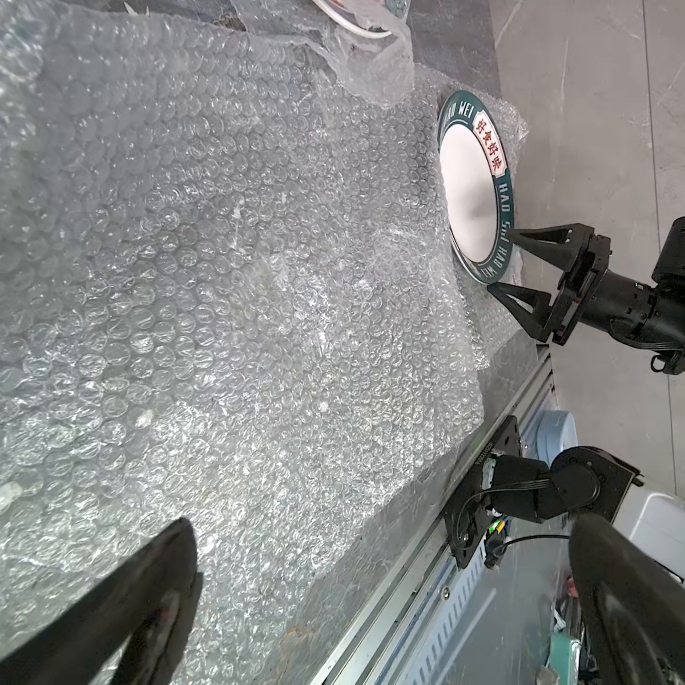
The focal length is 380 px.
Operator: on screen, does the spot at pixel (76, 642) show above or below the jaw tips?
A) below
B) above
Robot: A) below
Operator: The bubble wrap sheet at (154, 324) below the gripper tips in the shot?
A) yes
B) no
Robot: B) no
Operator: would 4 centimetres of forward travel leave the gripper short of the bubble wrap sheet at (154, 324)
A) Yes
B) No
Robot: A) Yes
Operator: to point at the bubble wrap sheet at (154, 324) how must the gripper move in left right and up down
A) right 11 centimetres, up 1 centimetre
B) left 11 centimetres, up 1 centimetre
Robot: B) left 11 centimetres, up 1 centimetre
